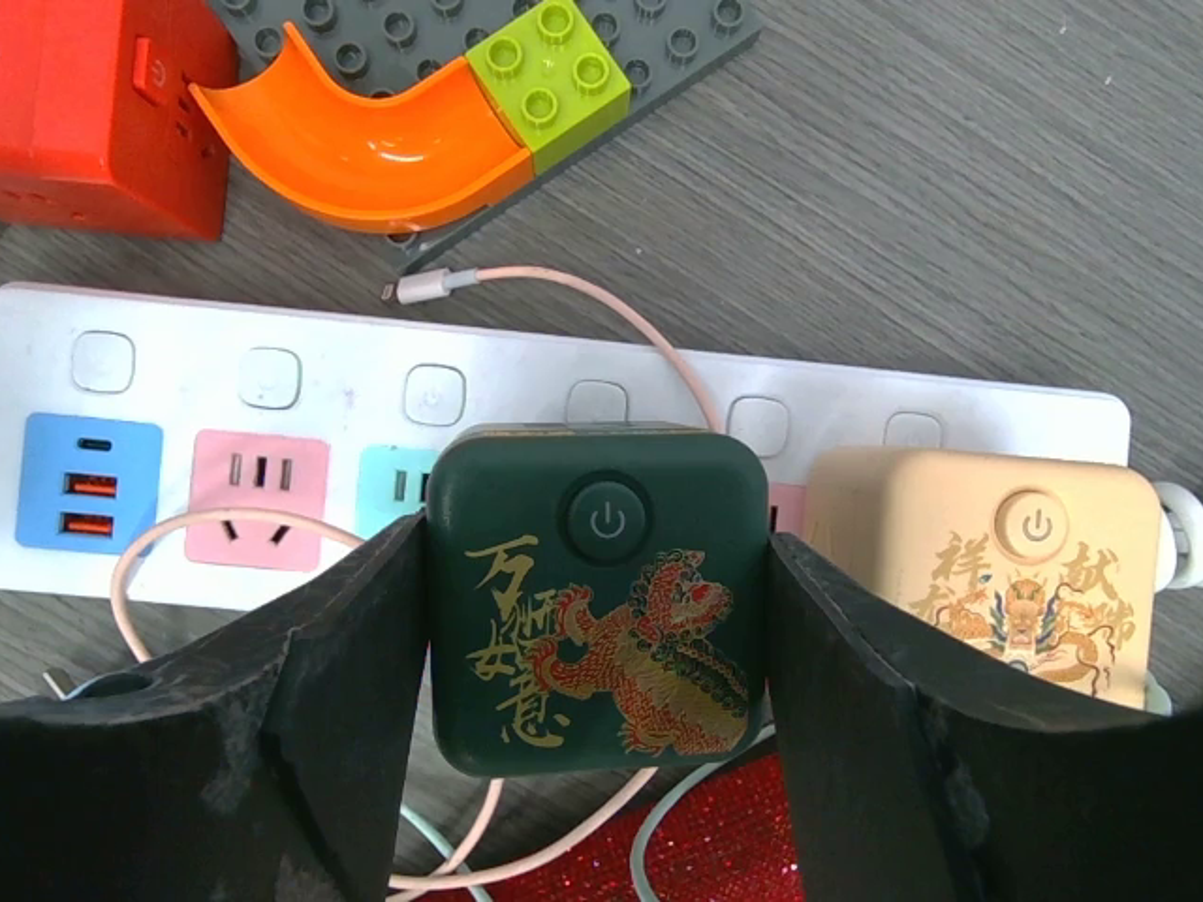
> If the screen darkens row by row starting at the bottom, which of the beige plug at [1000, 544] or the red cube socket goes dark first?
the beige plug
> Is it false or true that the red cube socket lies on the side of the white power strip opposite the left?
false
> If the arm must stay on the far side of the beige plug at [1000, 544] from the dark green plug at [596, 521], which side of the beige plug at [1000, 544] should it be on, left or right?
right
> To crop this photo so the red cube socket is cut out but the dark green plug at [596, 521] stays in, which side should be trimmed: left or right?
left
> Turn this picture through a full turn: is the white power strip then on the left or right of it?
left
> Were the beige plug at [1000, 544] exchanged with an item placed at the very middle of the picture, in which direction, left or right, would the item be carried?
right
